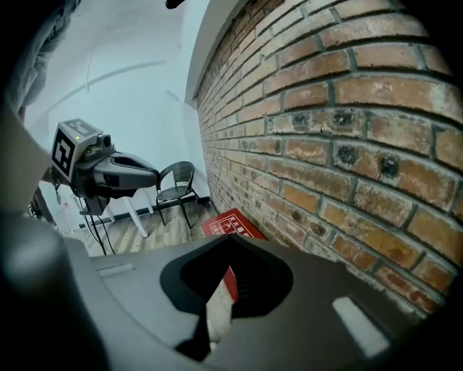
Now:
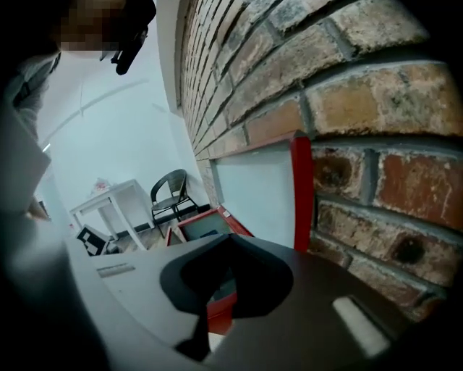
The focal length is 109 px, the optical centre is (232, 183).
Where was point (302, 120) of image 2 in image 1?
[314, 207]
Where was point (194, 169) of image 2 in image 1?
[201, 163]
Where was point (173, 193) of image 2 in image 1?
[177, 183]
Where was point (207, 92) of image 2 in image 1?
[249, 127]
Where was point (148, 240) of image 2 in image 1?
[148, 226]
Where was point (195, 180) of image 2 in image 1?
[200, 174]
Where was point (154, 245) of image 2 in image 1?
[155, 231]
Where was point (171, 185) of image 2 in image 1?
[175, 175]
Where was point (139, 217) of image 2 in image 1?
[140, 200]
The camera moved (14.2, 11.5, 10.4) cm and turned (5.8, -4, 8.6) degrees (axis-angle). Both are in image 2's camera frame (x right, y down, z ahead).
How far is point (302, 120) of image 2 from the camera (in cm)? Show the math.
Same point in image 1: (314, 207)
Lens distortion: too large to triangulate
Estimated depth ≈ 9.7 cm
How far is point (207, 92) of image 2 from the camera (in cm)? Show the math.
Same point in image 1: (249, 127)
Lens distortion: too large to triangulate
Estimated depth ≈ 29.0 cm
